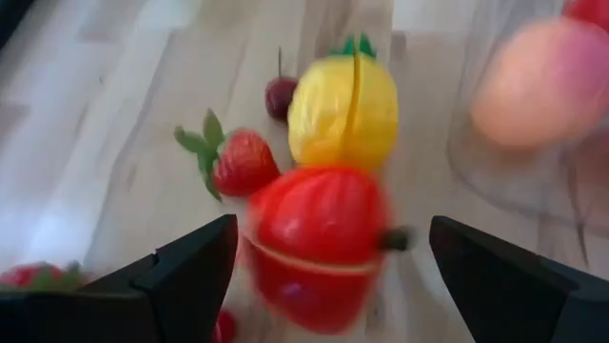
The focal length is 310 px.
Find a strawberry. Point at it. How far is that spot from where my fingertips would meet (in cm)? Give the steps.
Where the fingertips would meet: at (335, 228), depth ≈ 11.0 cm
Strawberry: at (238, 167), depth ≈ 13.4 cm
Forward = object depth - fingertip depth = 13.4 - 11.0 = 2.4 cm
Right of the fingertips ≈ -4.0 cm
Down from the fingertips ≈ -2.2 cm
Straight-line distance = √(forward² + right² + down²) = √(2.4² + (-4.0)² + (-2.2)²) = 5.2 cm
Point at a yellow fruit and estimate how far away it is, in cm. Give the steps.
Pixel: (343, 109)
Edge pixels: (289, 111), (397, 111)
Apparent size = 397 - 289 = 108 px
Actual size ≈ 4.5 cm
Depth = focal length · actual size / apparent size = 310 · 4.5 / 108 = 12.9 cm
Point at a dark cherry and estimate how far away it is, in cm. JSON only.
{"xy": [280, 90], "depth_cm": 15.7}
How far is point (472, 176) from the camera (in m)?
0.146
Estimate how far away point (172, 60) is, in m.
0.198
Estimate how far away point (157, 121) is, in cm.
18.1
